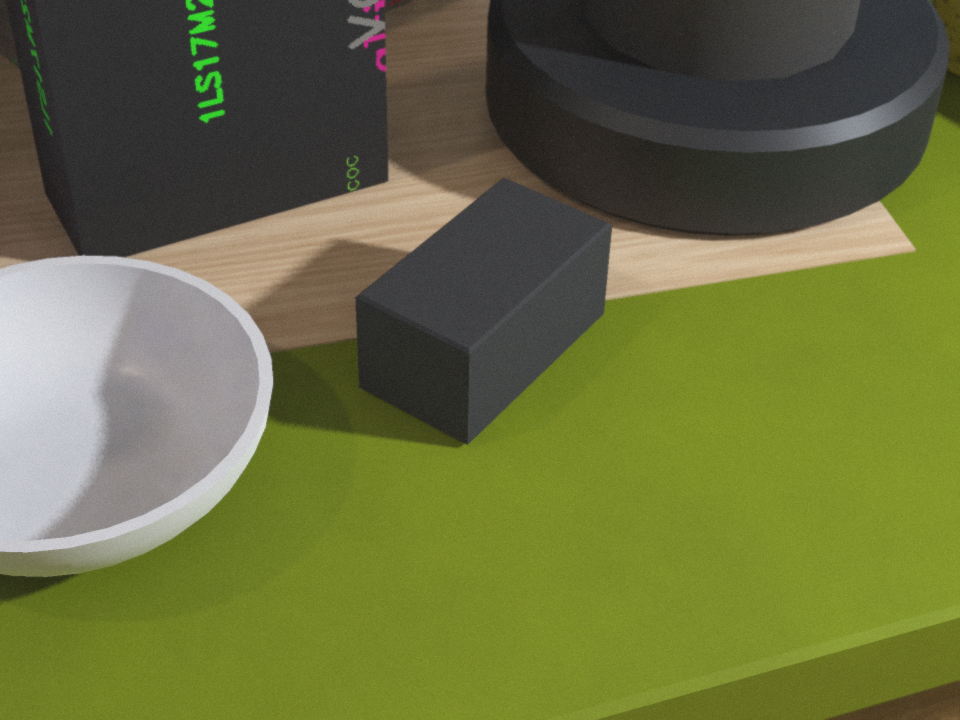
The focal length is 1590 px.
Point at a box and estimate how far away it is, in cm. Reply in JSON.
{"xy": [482, 308], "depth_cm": 37.1}
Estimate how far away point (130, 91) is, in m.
0.399
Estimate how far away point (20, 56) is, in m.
0.416
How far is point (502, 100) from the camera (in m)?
0.460
